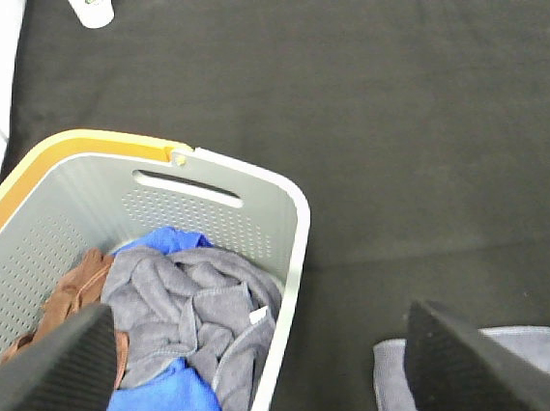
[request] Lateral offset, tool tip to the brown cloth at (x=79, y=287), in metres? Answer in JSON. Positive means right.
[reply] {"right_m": -0.180}
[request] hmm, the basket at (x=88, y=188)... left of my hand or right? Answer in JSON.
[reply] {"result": "left"}
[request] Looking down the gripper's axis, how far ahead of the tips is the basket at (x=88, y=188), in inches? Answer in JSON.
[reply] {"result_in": 14.7}
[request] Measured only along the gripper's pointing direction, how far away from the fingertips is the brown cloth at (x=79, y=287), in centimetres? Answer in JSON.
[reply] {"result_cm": 33.5}
